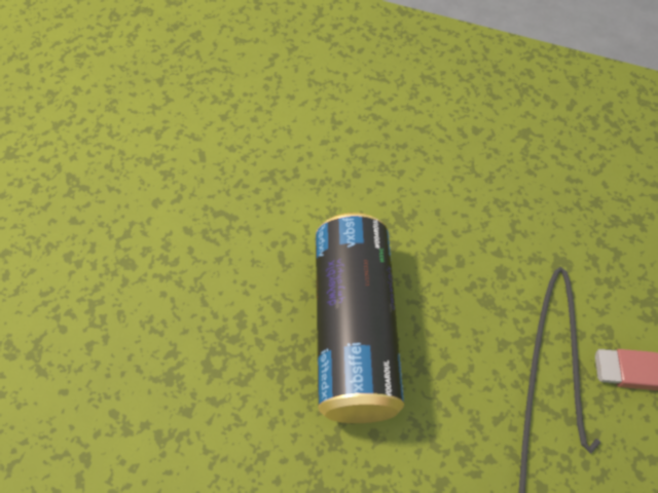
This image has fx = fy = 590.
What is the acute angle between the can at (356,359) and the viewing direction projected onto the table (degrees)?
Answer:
Approximately 2 deg.
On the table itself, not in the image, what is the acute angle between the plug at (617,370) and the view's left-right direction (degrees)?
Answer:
Approximately 5 deg.
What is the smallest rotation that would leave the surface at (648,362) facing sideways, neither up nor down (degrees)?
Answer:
Approximately 90 deg.
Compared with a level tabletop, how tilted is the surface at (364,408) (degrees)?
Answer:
Approximately 89 deg.
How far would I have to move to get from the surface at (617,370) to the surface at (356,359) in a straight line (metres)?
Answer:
Approximately 0.183 m.
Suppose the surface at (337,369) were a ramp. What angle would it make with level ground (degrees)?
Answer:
Approximately 33 deg.
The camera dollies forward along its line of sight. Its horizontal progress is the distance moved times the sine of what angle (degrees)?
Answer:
Approximately 30 deg.
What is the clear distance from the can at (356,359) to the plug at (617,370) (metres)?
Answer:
Approximately 0.138 m.
